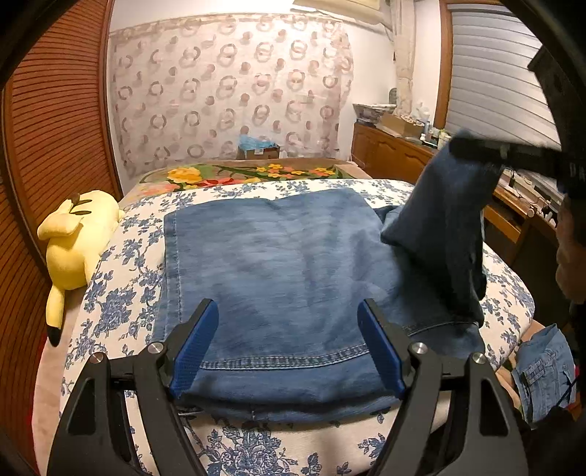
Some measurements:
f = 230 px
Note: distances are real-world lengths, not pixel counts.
Distance (the spot at pixel column 323, row 122, the spot at pixel column 397, row 230): 205.4 centimeters
camera-to-spot at pixel column 246, row 241 distance: 22.9 centimeters
the spot at pixel column 212, row 73 depth estimate: 140.1 centimeters
